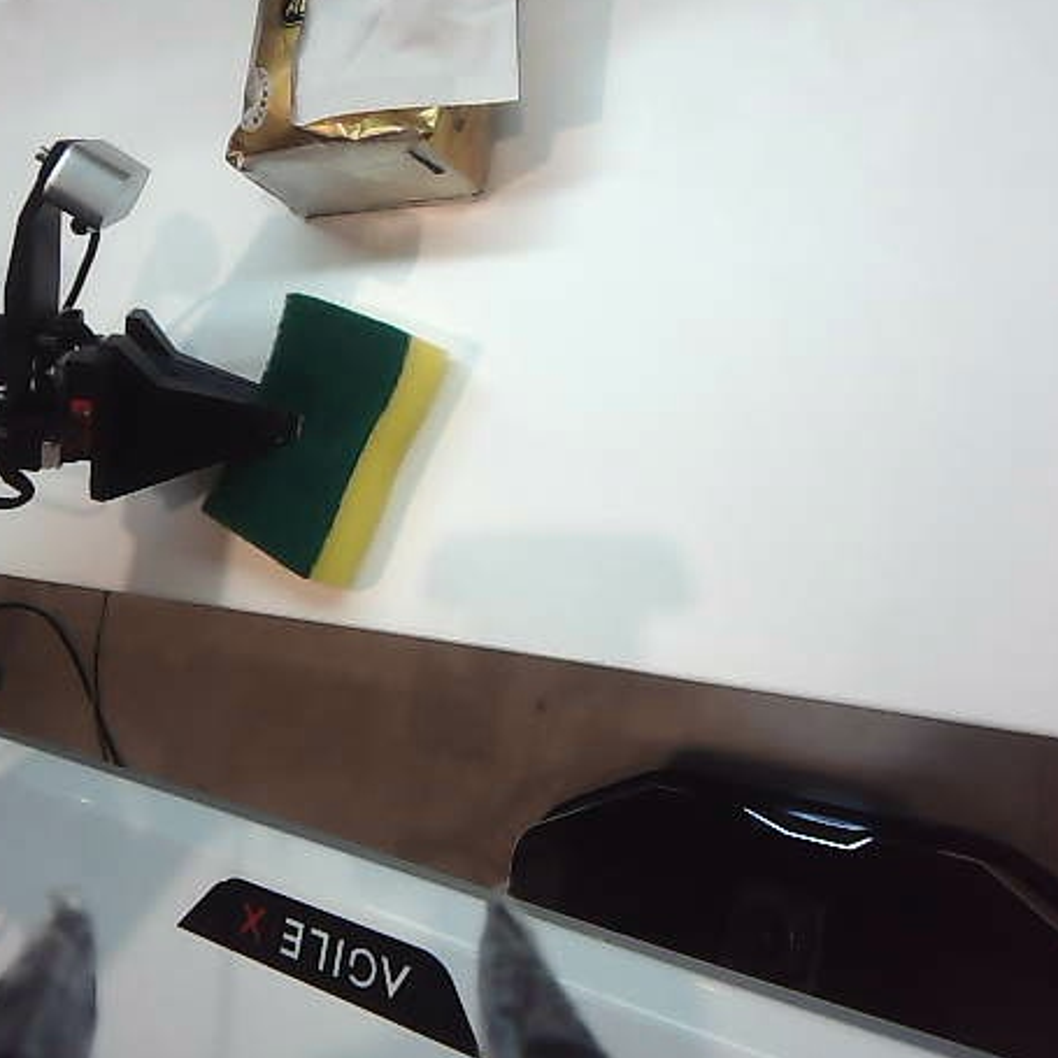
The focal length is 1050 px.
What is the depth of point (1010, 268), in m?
0.30
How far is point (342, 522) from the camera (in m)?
0.41
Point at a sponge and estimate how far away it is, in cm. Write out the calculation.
Location: (361, 382)
Opposite edges: (277, 560), (371, 322)
Size in the image = √((371 − 277)² + (560 − 322)²) = 256 px
Real size ≈ 10.2 cm
Depth = focal length × real size ÷ size in the image = 1050 × 10.2 ÷ 256 = 41.8 cm
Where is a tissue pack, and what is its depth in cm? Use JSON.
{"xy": [387, 156], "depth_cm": 40.4}
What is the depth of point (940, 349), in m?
0.31
